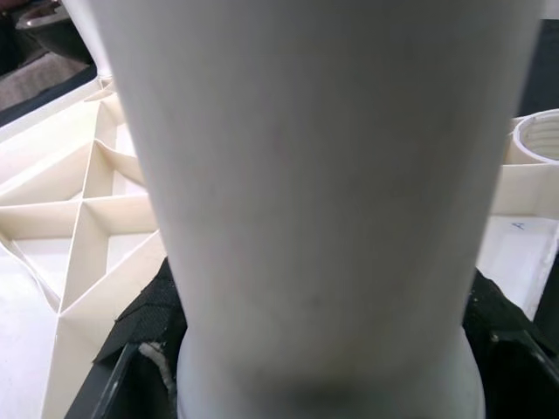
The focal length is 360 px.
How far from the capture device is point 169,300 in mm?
69

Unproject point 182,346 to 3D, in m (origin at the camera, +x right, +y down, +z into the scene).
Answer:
(-0.019, 0.026, 0.066)

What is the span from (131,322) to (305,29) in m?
0.056

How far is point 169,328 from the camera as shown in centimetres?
6.5

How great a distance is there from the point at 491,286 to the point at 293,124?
0.178 ft

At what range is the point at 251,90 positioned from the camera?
0.046 m

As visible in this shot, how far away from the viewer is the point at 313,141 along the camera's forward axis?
0.047m

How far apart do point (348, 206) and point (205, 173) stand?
0.071ft

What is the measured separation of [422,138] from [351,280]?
0.023 metres

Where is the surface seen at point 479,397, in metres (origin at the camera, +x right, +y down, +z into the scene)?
(0.036, 0.035, 0.065)

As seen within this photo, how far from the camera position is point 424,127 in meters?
0.047

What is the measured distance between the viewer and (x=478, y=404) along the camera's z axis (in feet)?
0.209

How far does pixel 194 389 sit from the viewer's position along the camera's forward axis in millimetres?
63

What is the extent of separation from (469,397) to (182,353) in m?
0.053

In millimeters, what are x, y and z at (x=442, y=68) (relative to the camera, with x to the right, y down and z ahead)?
(20, -17, 44)

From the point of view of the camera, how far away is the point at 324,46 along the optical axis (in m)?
0.043

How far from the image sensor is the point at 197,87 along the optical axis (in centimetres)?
4.8
